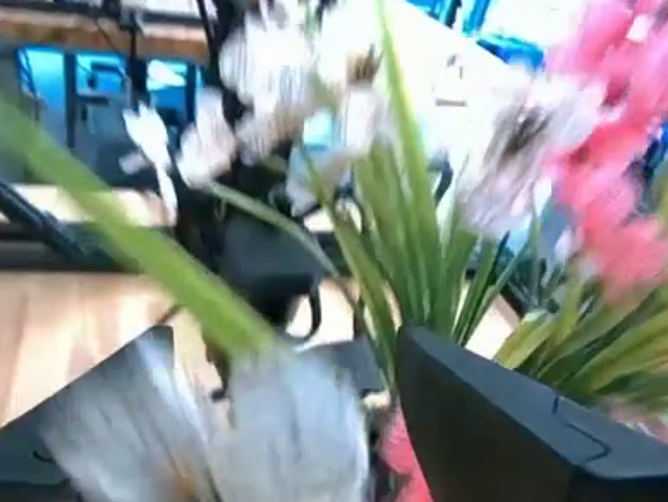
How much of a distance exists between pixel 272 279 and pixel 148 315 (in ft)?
0.866

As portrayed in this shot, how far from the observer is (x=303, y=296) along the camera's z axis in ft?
1.129

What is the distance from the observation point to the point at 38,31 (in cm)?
129.9

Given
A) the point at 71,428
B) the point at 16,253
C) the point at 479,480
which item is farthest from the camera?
the point at 16,253

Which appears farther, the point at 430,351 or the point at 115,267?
the point at 115,267

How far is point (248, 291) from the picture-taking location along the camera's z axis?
1.066ft

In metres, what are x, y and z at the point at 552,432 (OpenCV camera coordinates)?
(0.025, 0.021, 0.070)

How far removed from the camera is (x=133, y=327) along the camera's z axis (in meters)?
0.518

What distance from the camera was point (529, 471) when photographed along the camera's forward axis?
7.1 cm

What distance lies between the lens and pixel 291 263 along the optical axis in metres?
0.329

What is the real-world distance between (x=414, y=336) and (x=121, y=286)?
0.518 metres

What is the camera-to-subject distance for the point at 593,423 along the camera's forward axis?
7.3 cm

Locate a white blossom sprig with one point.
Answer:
[215, 454]

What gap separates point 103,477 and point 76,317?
1.654 feet

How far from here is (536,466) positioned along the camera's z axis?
2.72 inches

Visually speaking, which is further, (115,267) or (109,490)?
(115,267)

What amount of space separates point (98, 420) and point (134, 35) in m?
1.508

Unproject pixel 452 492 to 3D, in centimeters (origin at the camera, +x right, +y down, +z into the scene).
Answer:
(1.8, 3.7, 8.8)
